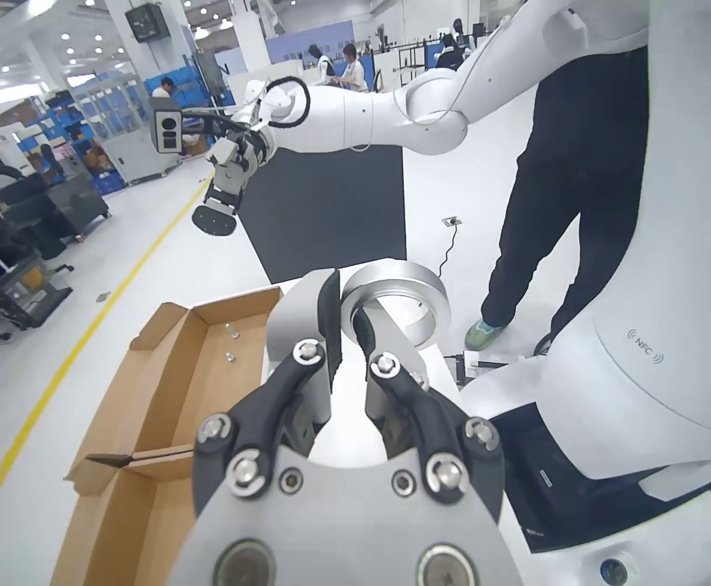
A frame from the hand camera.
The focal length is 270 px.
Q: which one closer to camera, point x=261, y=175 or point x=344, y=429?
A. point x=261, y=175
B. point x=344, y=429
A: B. point x=344, y=429
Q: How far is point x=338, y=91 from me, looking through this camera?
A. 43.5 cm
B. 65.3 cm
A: A. 43.5 cm
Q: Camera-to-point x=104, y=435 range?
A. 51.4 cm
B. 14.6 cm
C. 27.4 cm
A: A. 51.4 cm
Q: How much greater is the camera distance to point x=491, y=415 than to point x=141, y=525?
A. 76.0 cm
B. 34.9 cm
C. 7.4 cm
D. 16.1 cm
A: B. 34.9 cm
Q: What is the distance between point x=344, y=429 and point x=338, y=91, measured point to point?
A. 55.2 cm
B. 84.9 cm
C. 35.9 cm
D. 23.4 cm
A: A. 55.2 cm
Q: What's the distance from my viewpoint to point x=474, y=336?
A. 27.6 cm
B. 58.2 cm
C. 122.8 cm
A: C. 122.8 cm
